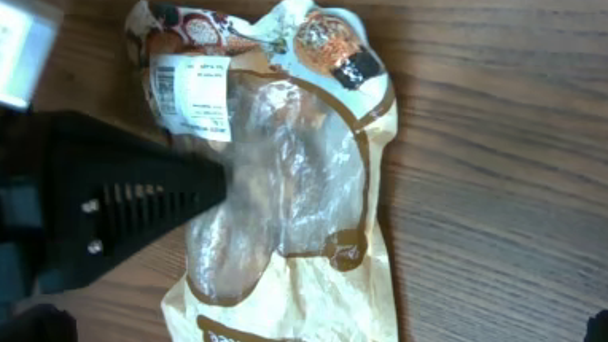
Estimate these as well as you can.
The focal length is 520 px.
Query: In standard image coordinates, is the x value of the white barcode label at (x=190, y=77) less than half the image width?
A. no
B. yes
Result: B
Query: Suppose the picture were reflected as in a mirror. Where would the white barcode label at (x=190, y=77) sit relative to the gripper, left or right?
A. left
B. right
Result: B
